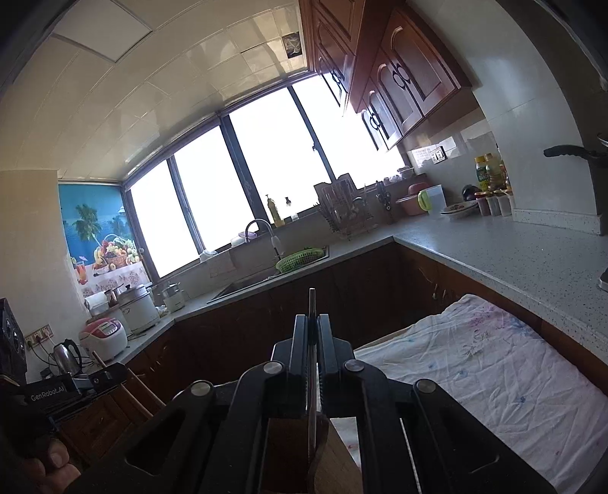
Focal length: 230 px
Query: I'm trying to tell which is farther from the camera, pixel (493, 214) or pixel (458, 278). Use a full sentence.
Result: Comparing pixel (493, 214) with pixel (458, 278), the object at greater depth is pixel (493, 214).
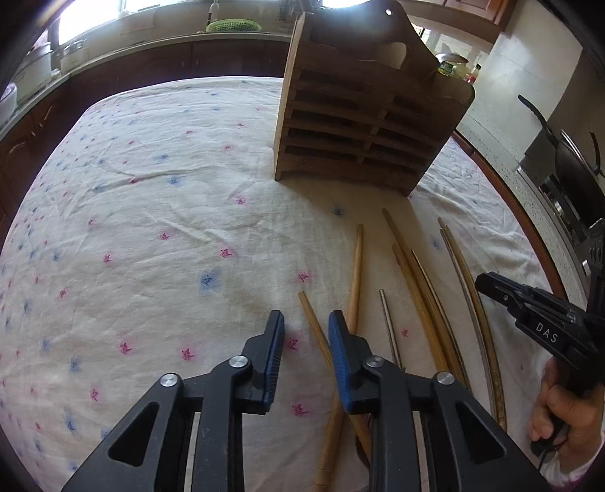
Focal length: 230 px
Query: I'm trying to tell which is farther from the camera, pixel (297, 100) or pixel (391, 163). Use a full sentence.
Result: Comparing pixel (297, 100) with pixel (391, 163), the object at greater depth is pixel (391, 163).
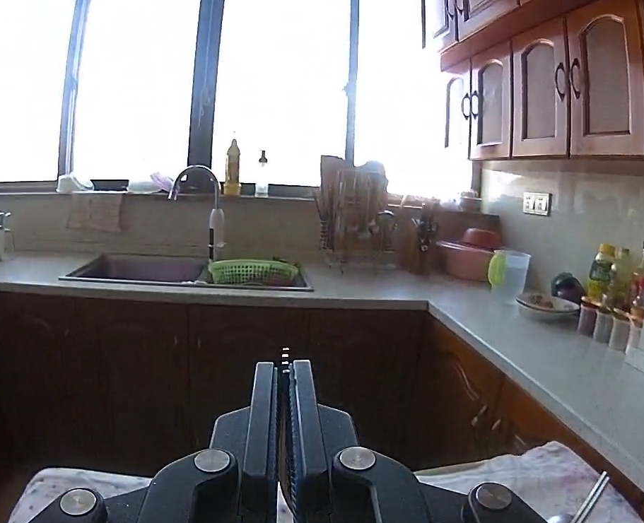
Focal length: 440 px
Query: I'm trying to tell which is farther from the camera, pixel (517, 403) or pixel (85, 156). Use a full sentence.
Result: Comparing pixel (517, 403) with pixel (85, 156), the object at greater depth is pixel (85, 156).
